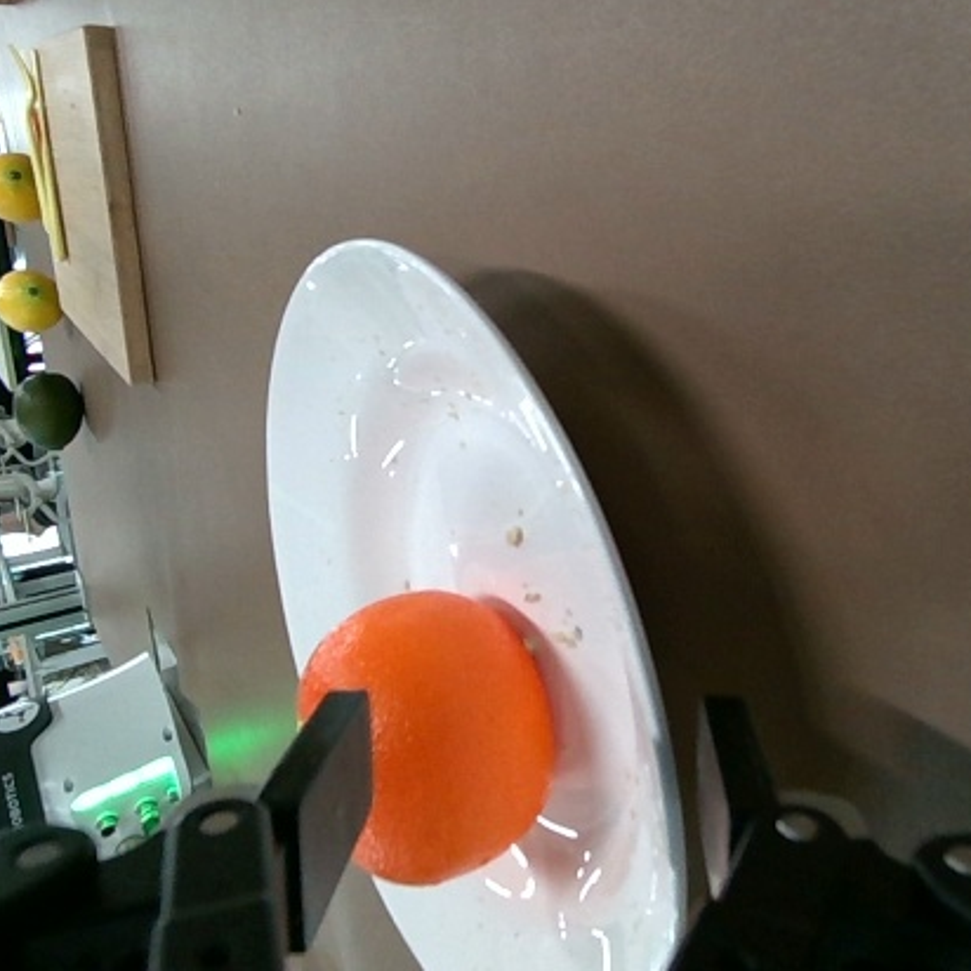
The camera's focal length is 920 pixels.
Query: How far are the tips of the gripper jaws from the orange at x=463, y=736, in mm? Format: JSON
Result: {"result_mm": 56}
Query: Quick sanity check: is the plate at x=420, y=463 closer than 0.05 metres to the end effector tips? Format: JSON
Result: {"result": false}
